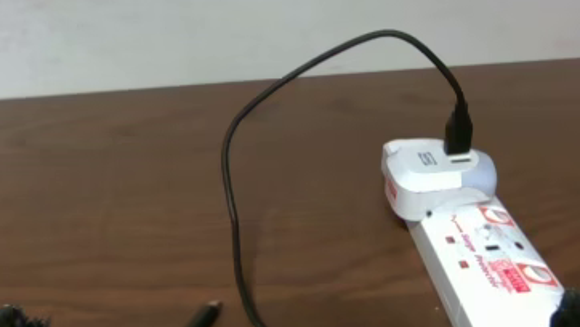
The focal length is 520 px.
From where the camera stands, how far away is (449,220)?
13.43 inches

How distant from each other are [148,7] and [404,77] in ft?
0.97

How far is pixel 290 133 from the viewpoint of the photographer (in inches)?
19.79

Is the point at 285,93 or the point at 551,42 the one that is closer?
the point at 285,93

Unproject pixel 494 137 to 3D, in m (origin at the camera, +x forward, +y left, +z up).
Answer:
(0.484, -0.188, 0.024)

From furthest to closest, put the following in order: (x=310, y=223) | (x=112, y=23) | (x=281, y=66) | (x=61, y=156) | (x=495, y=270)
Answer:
1. (x=281, y=66)
2. (x=112, y=23)
3. (x=61, y=156)
4. (x=310, y=223)
5. (x=495, y=270)

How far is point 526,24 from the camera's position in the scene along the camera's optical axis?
0.61 metres

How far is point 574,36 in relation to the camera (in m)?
0.62

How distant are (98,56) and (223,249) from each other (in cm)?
32.6

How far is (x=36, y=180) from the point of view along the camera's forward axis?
17.64 inches

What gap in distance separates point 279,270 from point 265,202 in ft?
0.25

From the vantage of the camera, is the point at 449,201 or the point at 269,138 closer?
the point at 449,201

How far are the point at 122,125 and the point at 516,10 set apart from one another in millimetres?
457

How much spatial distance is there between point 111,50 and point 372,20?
0.29 m

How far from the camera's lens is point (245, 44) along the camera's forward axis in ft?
1.93

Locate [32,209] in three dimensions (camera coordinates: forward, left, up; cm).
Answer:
(41.4, 20.8, -3.7)

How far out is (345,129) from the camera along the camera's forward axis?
1.666 ft

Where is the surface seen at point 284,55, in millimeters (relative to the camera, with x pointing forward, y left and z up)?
(598, 7, 124)

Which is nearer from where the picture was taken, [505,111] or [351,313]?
[351,313]

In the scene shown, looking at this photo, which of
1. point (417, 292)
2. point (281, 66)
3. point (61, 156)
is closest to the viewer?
point (417, 292)

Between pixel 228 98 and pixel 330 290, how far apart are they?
0.992 ft

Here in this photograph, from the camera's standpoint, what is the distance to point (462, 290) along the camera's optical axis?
0.29 metres

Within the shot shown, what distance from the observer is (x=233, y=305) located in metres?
0.32
